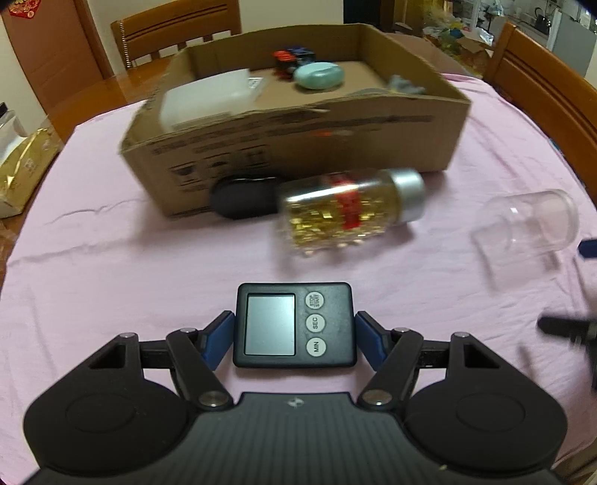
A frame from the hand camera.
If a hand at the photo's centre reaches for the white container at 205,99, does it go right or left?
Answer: left
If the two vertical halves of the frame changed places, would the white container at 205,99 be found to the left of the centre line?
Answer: no
